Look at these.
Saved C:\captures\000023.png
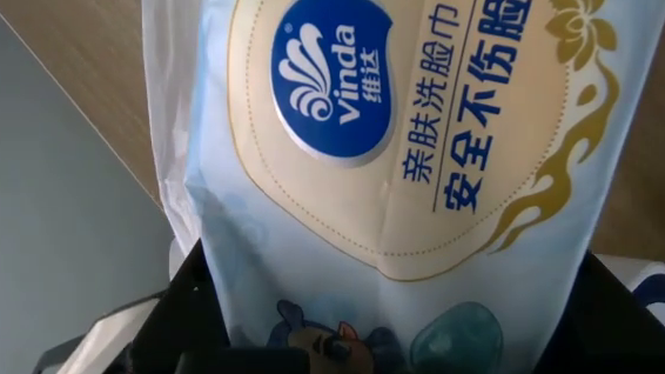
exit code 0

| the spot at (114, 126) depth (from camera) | 28.9 cm. |
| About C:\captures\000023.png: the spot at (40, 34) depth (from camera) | 29.8 cm. |
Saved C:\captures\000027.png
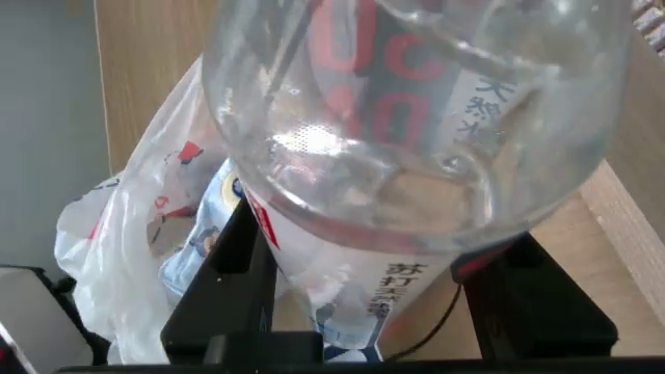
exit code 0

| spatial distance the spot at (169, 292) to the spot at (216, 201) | 7.9 cm. |
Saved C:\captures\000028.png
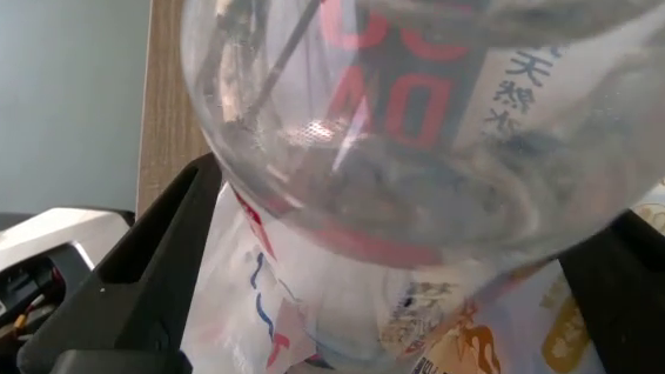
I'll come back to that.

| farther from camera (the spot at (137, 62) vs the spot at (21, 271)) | The spot at (137, 62). |
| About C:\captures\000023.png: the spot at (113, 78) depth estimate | 29.3 cm. |
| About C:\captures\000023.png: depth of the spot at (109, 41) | 29.6 cm. |
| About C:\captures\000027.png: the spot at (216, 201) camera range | 28.7 cm. |
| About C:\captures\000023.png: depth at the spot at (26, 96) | 95.8 cm. |
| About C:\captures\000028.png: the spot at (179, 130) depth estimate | 22.7 cm. |
